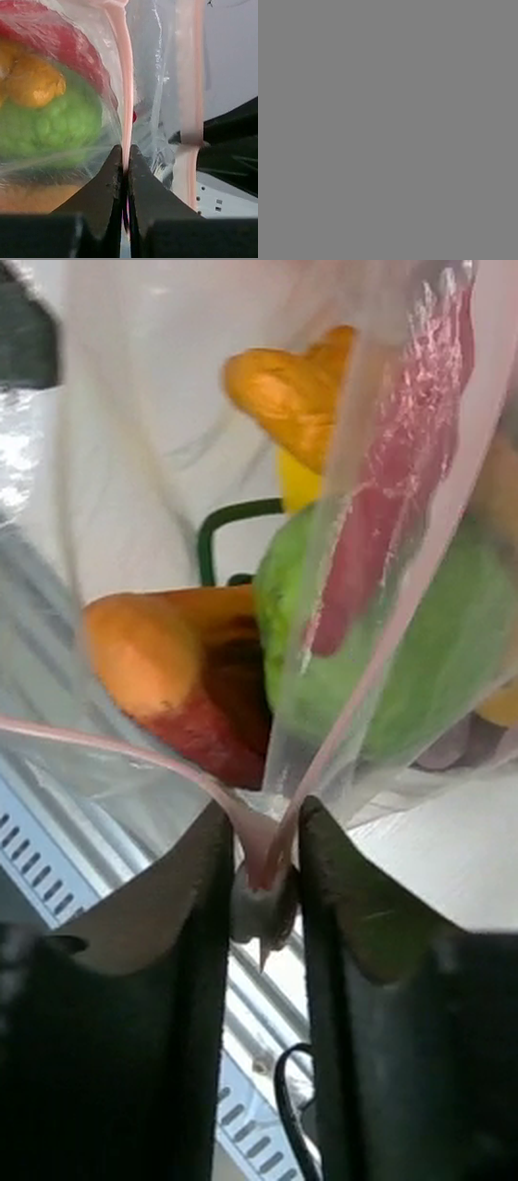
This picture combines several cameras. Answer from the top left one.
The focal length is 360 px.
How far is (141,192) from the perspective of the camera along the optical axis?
0.096 metres

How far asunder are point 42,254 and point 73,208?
0.176 ft

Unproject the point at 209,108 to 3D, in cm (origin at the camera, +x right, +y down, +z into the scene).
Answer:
(16.8, -4.3, 75.5)

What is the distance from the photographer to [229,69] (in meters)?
0.703

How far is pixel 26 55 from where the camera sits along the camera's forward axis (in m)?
0.195

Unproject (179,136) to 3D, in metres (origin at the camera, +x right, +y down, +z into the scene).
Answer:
(0.034, 0.005, 0.242)

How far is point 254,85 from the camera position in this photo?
2.284 feet

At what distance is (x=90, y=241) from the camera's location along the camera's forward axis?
43mm

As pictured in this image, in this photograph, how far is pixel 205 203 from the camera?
472mm

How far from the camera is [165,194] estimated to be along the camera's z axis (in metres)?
0.095

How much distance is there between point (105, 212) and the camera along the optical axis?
0.271ft

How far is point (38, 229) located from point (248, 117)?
0.691 ft

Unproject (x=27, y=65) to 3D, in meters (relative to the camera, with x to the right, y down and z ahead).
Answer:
(-0.055, -0.035, 0.193)

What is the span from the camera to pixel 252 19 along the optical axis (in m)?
0.648
